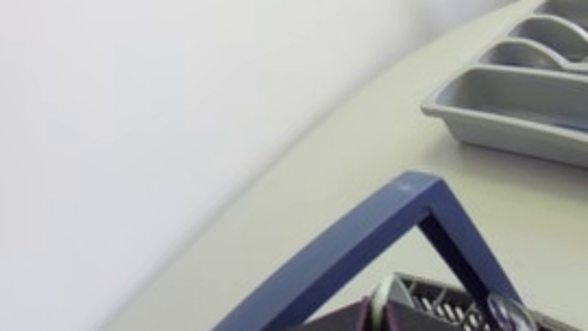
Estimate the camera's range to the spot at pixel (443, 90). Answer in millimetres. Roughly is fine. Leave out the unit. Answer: 529
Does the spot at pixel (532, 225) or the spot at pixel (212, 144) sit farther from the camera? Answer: spot at pixel (212, 144)
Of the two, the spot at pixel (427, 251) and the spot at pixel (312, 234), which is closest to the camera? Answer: spot at pixel (427, 251)
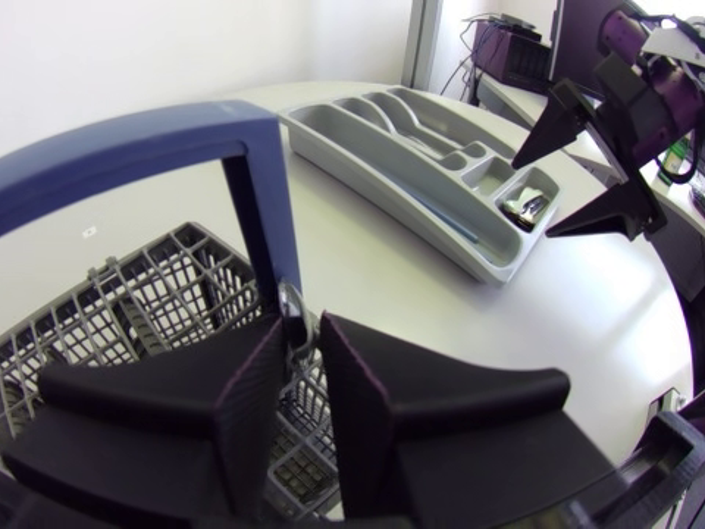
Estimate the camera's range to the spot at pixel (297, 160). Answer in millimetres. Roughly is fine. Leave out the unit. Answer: 437
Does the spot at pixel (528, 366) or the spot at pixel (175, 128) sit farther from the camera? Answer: spot at pixel (528, 366)
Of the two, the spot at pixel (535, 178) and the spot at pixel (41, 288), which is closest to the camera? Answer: spot at pixel (41, 288)
